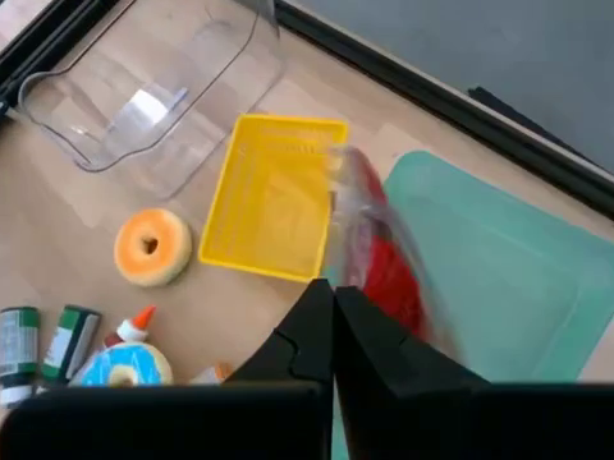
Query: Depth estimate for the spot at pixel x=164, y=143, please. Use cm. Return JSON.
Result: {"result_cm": 48.4}
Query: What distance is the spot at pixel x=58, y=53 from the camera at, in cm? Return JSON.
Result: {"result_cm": 56.4}
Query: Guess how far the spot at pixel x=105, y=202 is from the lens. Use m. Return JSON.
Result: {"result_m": 0.478}
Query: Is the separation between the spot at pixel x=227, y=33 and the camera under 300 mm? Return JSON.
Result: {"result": false}
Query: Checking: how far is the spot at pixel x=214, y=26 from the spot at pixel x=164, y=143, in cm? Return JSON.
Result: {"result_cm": 17.0}
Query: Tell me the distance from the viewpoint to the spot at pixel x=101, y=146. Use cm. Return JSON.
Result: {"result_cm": 50.5}
